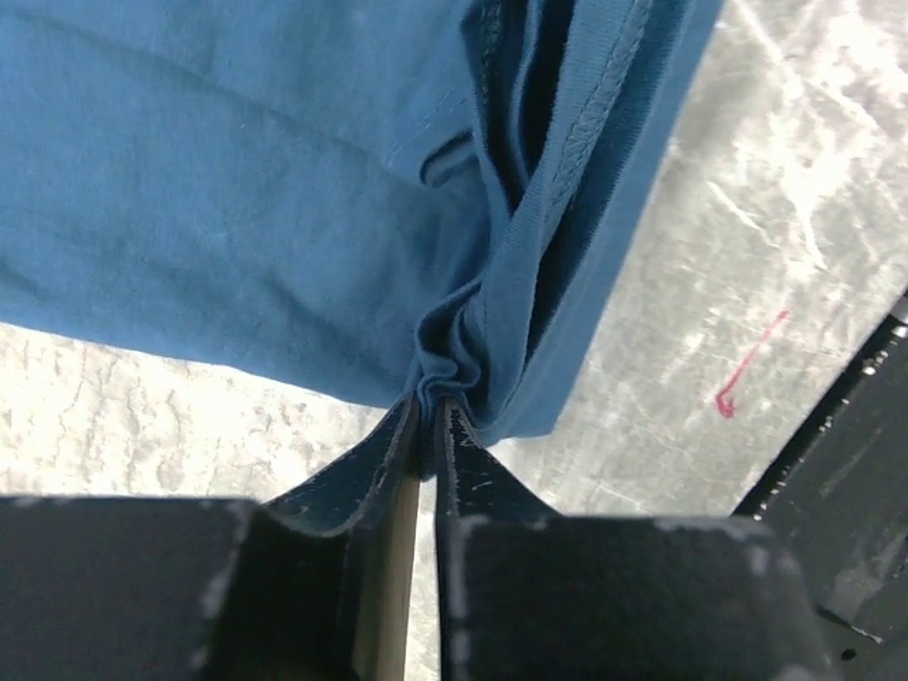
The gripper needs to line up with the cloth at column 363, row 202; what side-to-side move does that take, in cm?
Just about 2.0 cm left.
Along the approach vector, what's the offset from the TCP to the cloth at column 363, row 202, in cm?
The cloth at column 363, row 202: 5.2 cm.
